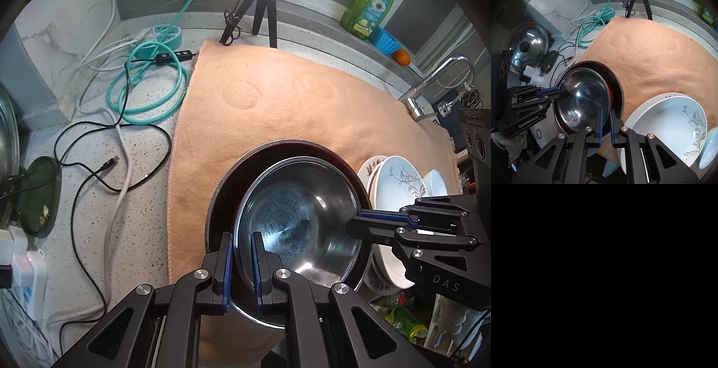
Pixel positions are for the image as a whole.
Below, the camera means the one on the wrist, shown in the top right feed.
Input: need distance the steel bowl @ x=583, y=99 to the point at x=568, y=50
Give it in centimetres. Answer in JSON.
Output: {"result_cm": 29.0}
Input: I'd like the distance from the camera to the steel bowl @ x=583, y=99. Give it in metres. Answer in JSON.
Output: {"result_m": 0.168}
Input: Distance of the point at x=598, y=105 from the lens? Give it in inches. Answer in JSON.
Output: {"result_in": 6.2}
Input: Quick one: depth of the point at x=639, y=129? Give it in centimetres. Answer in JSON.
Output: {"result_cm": 13.6}
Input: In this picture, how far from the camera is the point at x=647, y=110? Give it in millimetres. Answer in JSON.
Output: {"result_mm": 114}
